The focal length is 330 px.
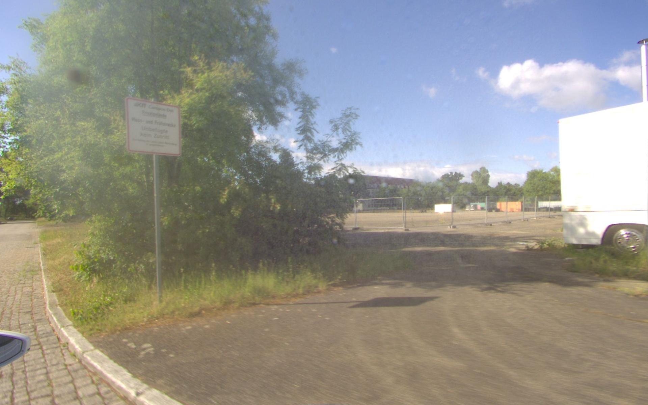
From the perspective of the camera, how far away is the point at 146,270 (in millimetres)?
5955

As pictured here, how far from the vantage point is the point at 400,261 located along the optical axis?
26.6 feet

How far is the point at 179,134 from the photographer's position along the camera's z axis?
511 cm

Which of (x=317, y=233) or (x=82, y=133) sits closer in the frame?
(x=82, y=133)

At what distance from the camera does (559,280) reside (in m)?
6.38

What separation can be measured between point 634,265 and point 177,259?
10.0 meters

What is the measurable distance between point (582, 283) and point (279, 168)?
6.91 m

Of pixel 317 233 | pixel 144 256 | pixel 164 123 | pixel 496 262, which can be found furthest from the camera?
pixel 496 262

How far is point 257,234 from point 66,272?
14.2 feet

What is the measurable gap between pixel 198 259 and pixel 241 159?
2157mm

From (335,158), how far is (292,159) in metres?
1.28

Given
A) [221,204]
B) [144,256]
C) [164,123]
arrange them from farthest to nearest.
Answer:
1. [221,204]
2. [144,256]
3. [164,123]

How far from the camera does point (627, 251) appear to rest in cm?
781

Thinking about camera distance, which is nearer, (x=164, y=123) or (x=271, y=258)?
(x=164, y=123)

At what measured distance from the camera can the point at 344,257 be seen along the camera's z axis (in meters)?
8.10

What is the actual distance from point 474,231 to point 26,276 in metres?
19.5

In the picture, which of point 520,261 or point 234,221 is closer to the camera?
point 234,221

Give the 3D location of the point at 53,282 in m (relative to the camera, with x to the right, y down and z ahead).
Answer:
(-5.63, 1.48, 6.87)

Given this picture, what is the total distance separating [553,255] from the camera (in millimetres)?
9416

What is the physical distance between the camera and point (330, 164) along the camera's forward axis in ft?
30.4

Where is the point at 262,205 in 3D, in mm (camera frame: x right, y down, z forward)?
(-1271, -72, 6809)

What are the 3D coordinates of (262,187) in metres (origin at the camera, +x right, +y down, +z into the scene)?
(-1.60, -0.53, 8.51)

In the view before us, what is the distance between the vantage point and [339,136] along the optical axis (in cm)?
900
